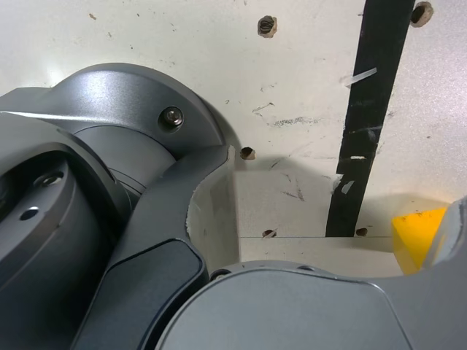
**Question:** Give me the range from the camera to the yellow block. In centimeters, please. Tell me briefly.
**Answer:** Around 17.8cm.

